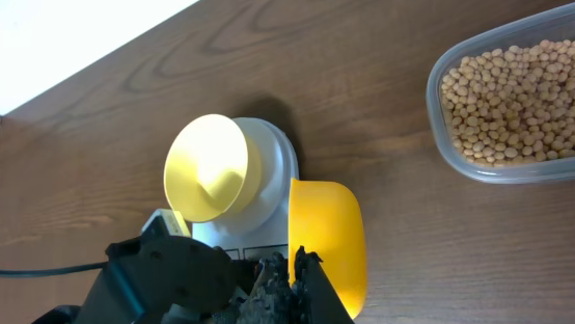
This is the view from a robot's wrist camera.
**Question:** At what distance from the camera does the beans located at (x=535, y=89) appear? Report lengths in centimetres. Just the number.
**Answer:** 26.1

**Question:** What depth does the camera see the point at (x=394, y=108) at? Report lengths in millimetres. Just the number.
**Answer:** 361

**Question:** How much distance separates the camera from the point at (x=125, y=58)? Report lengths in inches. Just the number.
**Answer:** 25.3

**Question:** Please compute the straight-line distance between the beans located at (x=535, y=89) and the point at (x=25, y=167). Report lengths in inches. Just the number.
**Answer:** 36.4

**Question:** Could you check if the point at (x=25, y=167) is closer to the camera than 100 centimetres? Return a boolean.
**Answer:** true

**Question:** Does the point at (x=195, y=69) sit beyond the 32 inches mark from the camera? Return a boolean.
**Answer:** false

